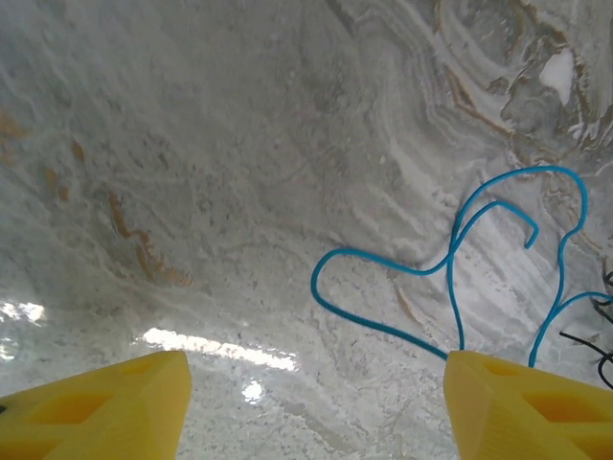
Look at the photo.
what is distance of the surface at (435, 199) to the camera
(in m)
0.140 meters.
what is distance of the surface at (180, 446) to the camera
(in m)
Somewhere near 0.122 meters.
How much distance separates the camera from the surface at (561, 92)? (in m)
It's about 0.153 meters away.
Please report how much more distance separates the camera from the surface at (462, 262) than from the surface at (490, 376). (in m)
0.078 meters farther.
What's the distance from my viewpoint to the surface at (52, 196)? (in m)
0.091 meters or so.
